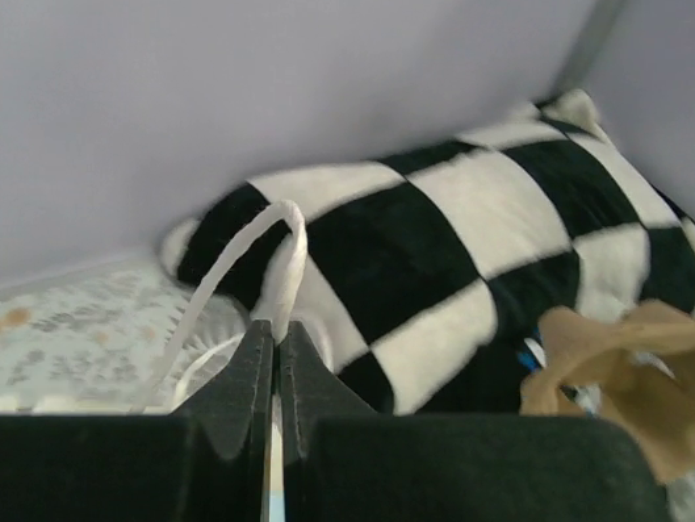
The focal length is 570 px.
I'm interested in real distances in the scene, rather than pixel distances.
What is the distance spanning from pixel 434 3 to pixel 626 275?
422 millimetres

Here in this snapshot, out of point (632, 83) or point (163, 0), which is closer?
point (163, 0)

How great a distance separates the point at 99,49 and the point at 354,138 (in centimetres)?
38.9

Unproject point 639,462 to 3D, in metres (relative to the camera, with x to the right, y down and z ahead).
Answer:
(0.017, 0.012, 0.036)

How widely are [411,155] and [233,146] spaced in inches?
8.91

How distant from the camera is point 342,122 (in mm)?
787

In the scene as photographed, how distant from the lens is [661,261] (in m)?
0.777

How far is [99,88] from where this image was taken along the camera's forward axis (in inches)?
22.03

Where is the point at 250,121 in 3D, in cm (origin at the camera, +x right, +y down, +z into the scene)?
(-12.3, -17.5, 69.9)

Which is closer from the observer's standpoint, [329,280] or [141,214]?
[329,280]

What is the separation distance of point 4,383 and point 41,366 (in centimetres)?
4.1

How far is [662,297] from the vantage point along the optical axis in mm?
802

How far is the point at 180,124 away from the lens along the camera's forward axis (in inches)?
25.44

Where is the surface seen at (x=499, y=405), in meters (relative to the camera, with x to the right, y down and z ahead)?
(0.159, 0.153, 0.617)

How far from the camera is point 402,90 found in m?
0.804

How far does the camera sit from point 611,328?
0.795ft

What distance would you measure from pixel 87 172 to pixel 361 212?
319 mm

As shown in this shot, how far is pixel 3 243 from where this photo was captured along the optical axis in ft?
2.069

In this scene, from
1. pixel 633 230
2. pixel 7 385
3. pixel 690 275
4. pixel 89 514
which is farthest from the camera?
pixel 690 275

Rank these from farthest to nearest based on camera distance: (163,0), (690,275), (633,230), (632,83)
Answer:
(632,83)
(690,275)
(633,230)
(163,0)

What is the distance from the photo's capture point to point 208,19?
570 millimetres

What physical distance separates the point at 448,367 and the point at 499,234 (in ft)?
0.511

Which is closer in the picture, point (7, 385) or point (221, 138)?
point (7, 385)
